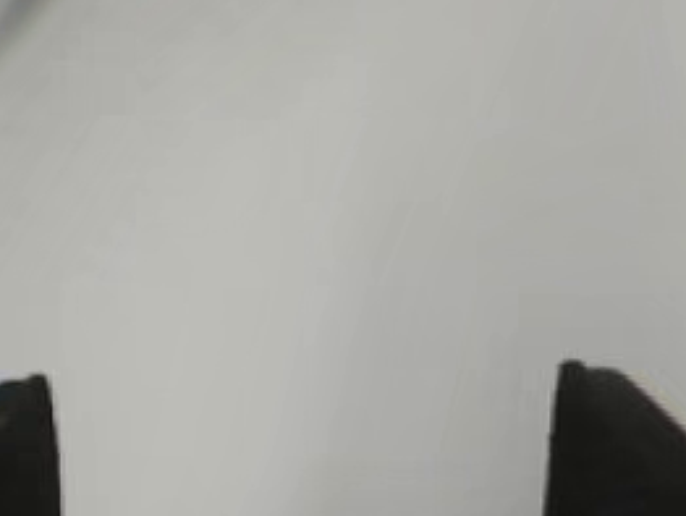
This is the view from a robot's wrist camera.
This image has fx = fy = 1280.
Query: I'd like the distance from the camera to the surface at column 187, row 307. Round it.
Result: 39 cm
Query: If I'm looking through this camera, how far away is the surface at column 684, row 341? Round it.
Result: 38 cm
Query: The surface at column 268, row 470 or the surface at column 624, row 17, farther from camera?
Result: The surface at column 624, row 17
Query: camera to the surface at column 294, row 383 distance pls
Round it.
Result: 37 cm
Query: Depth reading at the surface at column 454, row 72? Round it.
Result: 44 cm
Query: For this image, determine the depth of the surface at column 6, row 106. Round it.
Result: 43 cm
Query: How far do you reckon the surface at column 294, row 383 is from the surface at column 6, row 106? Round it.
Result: 14 cm
